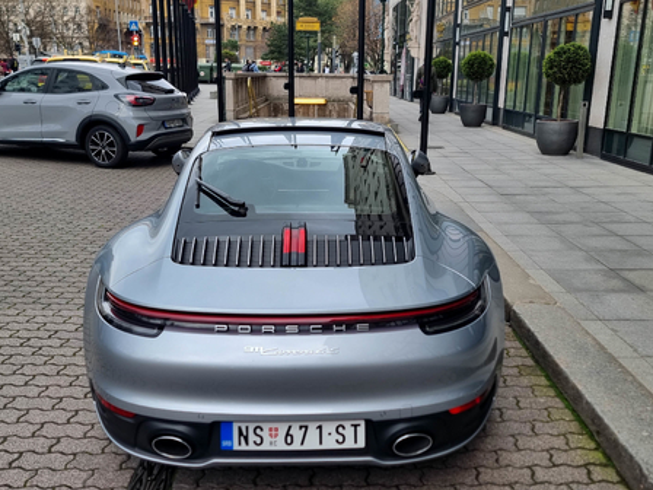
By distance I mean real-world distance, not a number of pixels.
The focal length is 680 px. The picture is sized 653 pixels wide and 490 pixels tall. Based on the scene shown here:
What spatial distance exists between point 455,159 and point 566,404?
9.77m

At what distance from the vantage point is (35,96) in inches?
466

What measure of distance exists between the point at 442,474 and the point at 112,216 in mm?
6039

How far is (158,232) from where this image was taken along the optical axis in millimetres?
3094

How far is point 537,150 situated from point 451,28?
14.6m

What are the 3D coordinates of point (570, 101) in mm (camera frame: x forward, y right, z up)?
(15332, 5540, 3260)

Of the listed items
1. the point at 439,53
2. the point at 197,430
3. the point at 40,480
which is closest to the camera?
the point at 197,430

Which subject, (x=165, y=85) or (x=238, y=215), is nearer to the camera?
(x=238, y=215)

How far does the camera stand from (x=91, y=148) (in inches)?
461

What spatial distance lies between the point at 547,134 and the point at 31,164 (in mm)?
9794

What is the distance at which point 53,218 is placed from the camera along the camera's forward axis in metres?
7.95

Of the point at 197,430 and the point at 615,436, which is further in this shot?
the point at 615,436

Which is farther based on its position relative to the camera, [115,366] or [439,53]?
[439,53]

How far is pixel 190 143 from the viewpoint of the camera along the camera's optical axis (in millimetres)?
14446

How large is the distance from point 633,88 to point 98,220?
965 cm

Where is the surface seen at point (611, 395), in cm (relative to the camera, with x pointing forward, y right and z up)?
(335, 141, -74)

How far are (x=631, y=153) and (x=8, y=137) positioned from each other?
1125cm

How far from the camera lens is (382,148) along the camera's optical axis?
365cm

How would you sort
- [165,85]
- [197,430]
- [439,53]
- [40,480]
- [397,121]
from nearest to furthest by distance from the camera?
[197,430], [40,480], [165,85], [397,121], [439,53]

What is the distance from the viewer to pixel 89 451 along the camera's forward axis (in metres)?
3.16

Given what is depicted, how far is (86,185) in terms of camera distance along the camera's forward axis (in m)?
10.1

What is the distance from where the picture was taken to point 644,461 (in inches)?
110

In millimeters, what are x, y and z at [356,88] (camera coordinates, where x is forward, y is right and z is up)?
(16207, 717, 3770)
